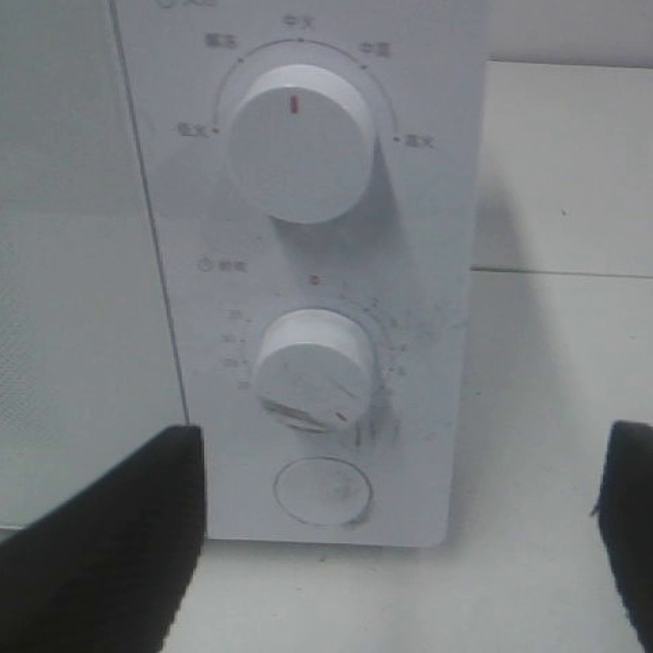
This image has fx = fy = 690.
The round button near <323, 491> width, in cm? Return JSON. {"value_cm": 3.6}
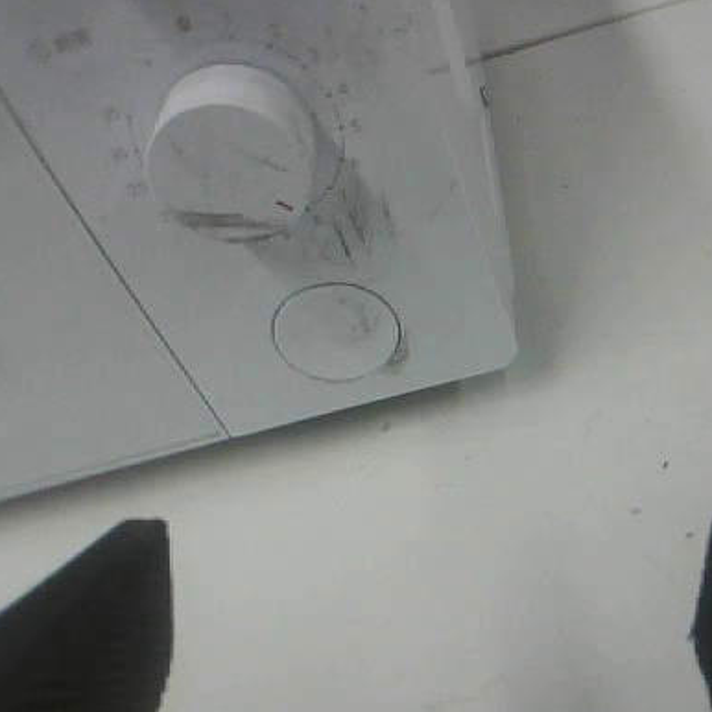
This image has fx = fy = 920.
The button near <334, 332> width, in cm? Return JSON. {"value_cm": 3.6}
